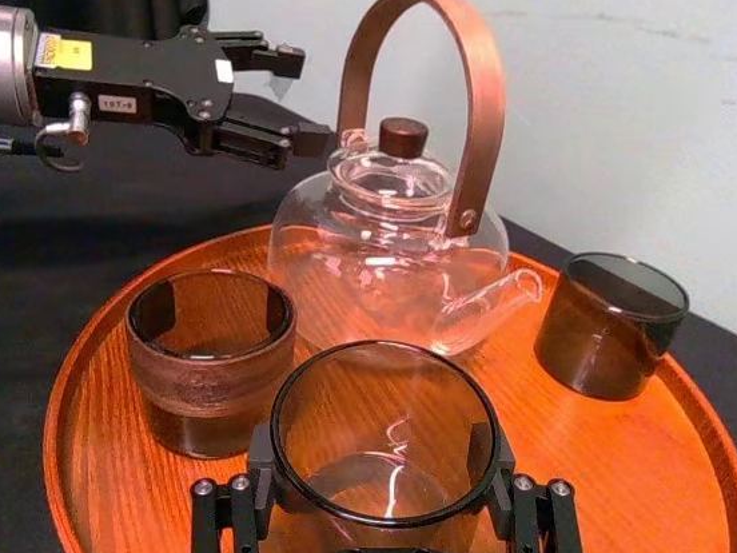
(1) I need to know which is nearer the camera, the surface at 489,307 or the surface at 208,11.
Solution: the surface at 489,307
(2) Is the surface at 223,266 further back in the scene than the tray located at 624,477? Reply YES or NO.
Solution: YES
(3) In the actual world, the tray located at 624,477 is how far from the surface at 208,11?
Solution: around 92.0 centimetres
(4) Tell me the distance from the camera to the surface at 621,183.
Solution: around 42.8 centimetres
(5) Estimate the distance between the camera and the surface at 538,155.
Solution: around 48.0 centimetres
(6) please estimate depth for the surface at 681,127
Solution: around 38.6 centimetres
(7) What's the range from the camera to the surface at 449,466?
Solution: around 18.7 centimetres
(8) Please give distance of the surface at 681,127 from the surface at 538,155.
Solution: around 12.0 centimetres
